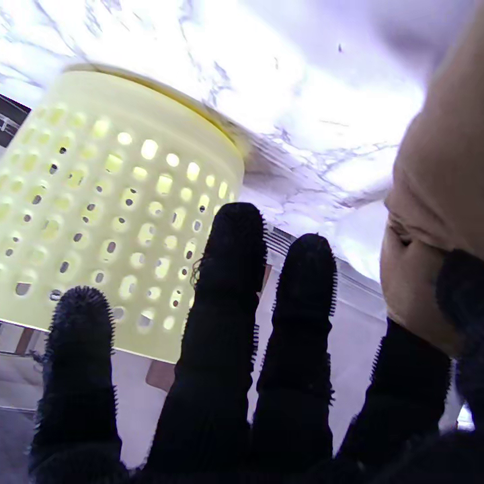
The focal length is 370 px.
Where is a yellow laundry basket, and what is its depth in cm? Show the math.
Location: (117, 173)
Opposite edges: (44, 329), (134, 82)
Size in pixels = sqrt((134 - 44)**2 + (329 - 82)**2) = 263 px
Actual size ~ 16.6 cm
Depth = focal length * actual size / size in pixels = 370 * 16.6 / 263 = 23.4 cm
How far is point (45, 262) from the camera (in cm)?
21.6
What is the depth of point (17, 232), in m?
0.220
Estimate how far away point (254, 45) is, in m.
0.176
